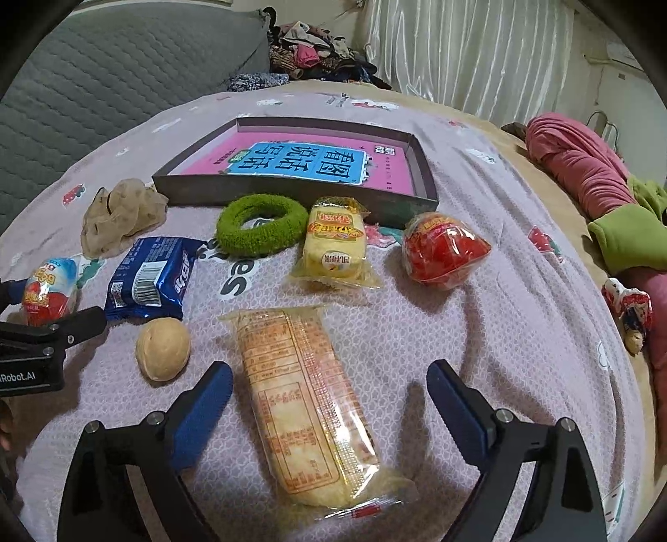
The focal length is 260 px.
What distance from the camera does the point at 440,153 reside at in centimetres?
36.1

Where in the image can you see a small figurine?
[629,312]

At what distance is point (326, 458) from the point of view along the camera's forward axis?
0.073 metres

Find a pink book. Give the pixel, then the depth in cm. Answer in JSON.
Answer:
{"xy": [300, 165], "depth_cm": 28.3}

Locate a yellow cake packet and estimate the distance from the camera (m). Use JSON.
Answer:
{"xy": [336, 248], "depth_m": 0.147}

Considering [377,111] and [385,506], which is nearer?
[385,506]

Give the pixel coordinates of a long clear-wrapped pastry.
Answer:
(304, 404)

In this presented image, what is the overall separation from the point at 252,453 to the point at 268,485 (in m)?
0.016

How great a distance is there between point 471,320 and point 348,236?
97mm

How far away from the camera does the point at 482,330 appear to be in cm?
14.1

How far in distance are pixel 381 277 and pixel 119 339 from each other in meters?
0.180

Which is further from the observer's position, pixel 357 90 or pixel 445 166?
pixel 357 90

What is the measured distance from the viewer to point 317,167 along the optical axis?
28.1 cm

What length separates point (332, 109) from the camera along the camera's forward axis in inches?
18.80

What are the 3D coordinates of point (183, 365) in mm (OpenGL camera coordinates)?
(-74, -37, -110)

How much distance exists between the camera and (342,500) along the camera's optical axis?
6.6 centimetres

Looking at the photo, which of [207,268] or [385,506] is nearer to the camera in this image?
[385,506]

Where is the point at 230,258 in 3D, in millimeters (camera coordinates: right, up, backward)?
(-72, 24, -175)

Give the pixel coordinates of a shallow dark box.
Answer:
(421, 208)

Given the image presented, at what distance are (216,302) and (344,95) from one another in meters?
0.819

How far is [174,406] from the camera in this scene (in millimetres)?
69

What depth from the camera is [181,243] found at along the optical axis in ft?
0.494

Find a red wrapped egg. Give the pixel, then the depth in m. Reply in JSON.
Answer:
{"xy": [443, 250], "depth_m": 0.136}
